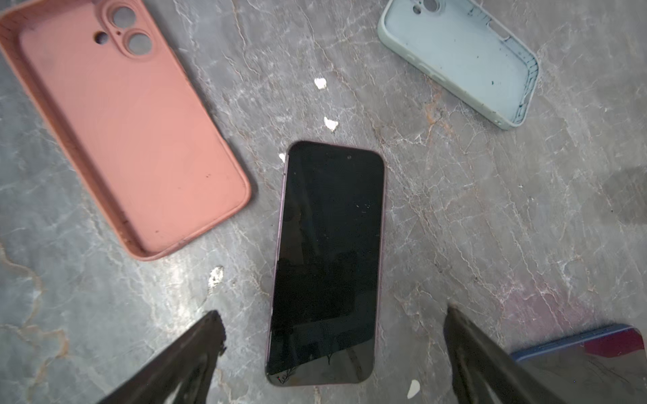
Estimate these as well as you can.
The width across the phone at <325, 262> works out to 2.9 inches.
Relative to the camera, the phone at <325, 262> sits at a depth of 6.2 inches.
Going straight from the salmon case at <129, 140> to the phone at <325, 262> covers 5.6 inches.
Along the camera's viewing axis, the salmon case at <129, 140> is 5.5 inches out.
